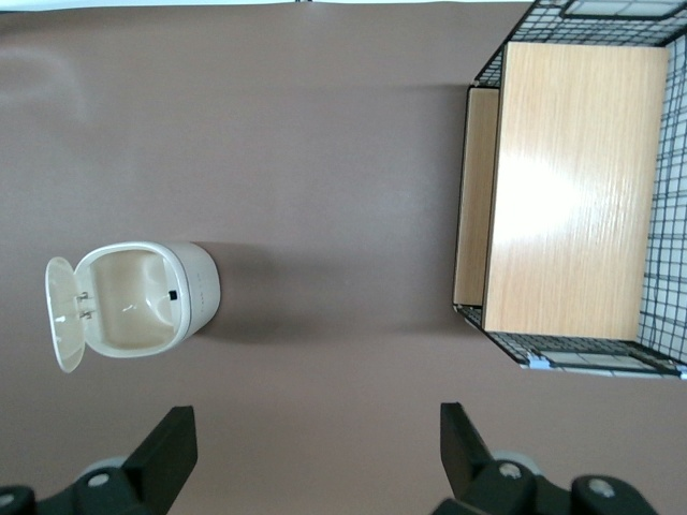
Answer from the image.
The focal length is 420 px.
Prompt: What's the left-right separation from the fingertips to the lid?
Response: left 29.1 cm

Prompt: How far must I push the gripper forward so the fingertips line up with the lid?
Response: 27.3 cm

